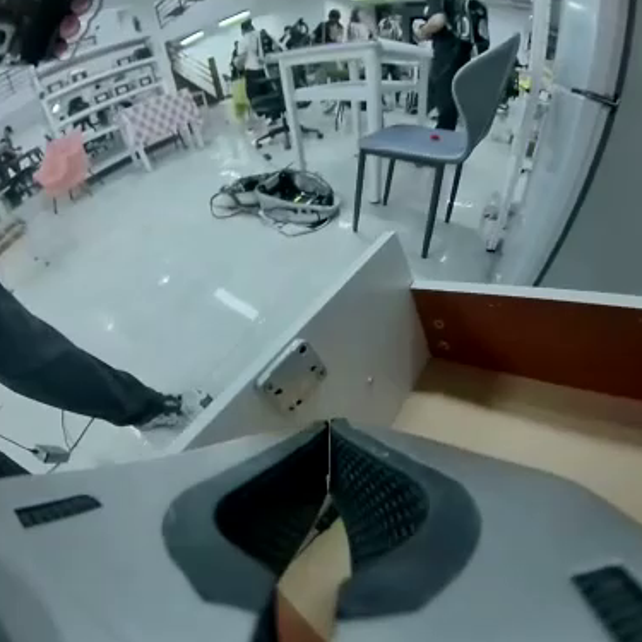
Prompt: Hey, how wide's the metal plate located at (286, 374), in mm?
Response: Around 42mm.

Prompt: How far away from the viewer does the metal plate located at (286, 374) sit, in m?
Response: Around 0.151m.

